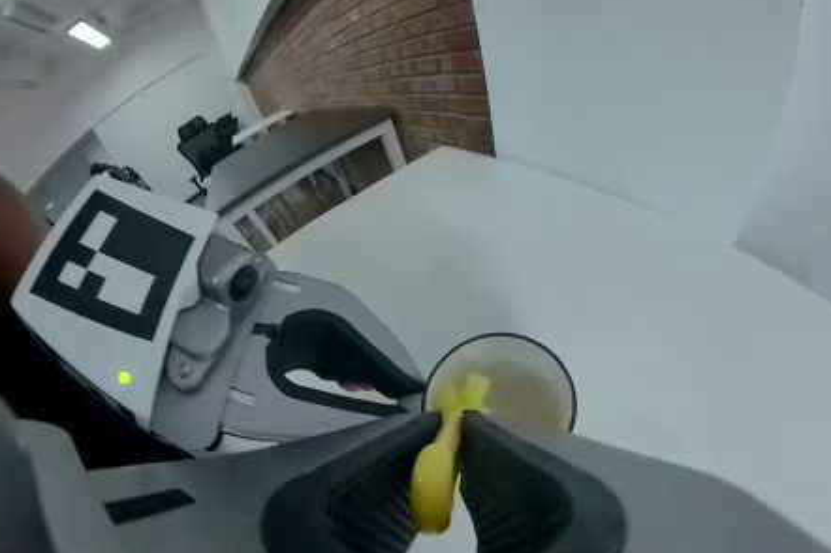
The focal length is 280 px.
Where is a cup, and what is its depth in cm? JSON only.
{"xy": [533, 392], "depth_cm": 14.0}
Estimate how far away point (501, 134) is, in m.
0.477
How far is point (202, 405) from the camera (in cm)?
8.9
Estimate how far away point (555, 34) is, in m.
0.285
